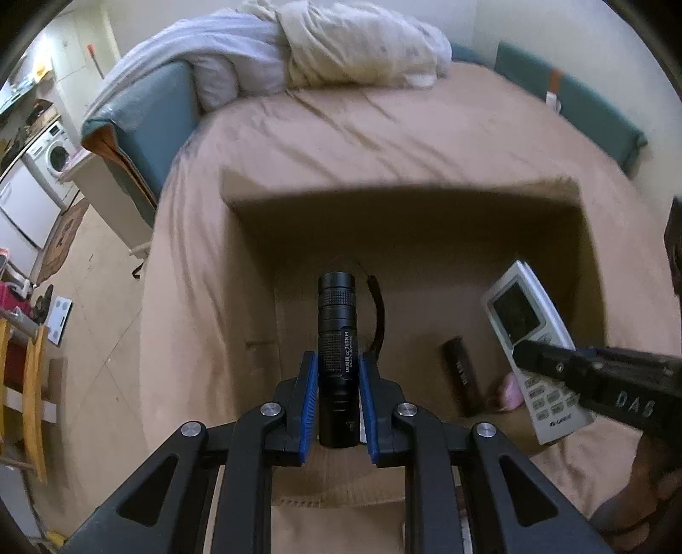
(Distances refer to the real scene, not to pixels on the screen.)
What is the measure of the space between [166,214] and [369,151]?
0.371m

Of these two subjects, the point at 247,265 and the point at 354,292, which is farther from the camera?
the point at 247,265

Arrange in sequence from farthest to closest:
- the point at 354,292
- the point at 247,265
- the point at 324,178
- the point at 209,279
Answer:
the point at 324,178
the point at 209,279
the point at 247,265
the point at 354,292

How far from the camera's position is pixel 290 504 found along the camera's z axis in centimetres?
11.1

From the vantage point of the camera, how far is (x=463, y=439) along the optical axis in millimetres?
64

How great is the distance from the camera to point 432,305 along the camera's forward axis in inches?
9.24

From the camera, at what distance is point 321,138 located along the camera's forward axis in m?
0.463

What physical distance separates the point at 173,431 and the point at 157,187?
0.398m

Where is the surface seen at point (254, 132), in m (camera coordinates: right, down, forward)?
(-0.181, -0.343, 0.481)

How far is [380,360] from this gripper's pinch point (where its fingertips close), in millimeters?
107

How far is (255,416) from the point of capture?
7.3 centimetres

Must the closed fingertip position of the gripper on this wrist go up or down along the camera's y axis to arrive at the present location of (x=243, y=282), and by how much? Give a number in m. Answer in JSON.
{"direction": "up", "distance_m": 0.039}

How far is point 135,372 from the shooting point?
69.5 centimetres

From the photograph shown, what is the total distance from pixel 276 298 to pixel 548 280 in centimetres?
27.3

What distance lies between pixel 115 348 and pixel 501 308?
115.6 cm

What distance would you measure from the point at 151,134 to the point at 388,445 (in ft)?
1.777

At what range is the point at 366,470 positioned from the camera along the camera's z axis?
149 millimetres

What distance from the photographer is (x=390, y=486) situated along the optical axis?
0.414 feet

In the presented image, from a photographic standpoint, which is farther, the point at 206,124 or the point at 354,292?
the point at 206,124

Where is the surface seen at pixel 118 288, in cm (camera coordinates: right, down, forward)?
(-96.5, -0.5, 85.8)

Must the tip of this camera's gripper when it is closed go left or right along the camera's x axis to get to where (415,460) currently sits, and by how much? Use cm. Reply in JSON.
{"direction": "right", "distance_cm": 2.0}

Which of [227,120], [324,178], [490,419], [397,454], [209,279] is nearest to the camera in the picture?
[397,454]

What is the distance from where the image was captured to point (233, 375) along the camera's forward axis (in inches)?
4.94

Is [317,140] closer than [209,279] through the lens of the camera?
No

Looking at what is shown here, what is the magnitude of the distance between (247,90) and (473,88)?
81.4 cm

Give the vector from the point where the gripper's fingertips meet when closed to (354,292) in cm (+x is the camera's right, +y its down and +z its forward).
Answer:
(0.8, -3.3, 0.0)

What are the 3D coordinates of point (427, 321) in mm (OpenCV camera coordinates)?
(83, 30, 232)
